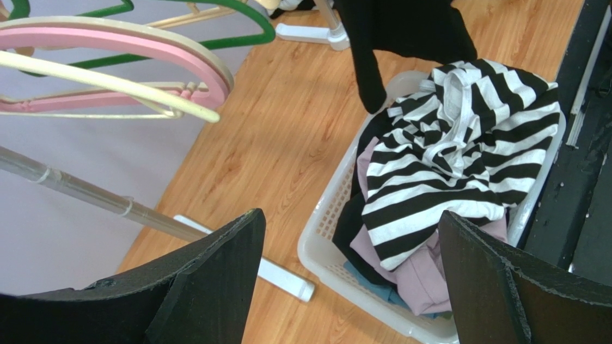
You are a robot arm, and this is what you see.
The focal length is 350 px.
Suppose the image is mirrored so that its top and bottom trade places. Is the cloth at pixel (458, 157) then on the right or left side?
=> right
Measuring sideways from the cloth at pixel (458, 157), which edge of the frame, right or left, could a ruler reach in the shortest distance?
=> right
